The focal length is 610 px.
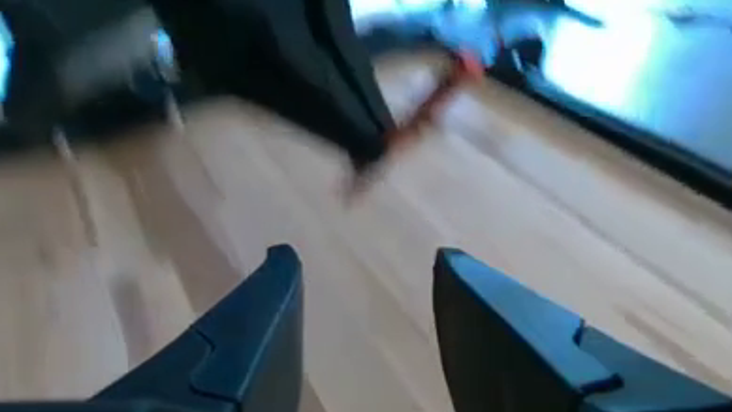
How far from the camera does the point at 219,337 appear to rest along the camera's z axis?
0.231ft

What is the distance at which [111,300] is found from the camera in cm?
38.9

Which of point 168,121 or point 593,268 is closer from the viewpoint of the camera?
point 593,268

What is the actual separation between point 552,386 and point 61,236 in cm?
45.4

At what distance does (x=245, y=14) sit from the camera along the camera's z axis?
185 millimetres

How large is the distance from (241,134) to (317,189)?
0.121m

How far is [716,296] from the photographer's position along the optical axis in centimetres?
38.1

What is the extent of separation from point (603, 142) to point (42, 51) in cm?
47.4

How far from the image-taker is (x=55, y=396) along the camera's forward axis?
0.329m

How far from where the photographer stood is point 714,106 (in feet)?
7.936

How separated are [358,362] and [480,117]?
30.2 cm

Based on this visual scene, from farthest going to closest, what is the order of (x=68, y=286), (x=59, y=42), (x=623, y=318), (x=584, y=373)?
(x=68, y=286) → (x=623, y=318) → (x=59, y=42) → (x=584, y=373)

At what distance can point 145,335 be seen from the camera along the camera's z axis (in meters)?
0.365

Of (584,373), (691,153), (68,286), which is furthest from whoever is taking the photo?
(691,153)

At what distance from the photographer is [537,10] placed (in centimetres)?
334.4

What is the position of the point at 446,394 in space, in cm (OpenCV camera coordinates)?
(4.1, 9.8, 33.0)

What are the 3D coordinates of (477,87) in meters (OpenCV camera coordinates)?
(0.111, -0.121, 0.624)

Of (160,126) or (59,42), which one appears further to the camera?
(160,126)

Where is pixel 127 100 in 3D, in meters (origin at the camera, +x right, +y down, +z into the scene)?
(-0.236, -0.104, 0.580)

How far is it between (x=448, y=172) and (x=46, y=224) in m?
0.321

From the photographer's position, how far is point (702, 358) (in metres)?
0.345

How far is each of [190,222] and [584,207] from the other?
0.291 meters

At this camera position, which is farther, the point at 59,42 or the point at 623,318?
the point at 623,318
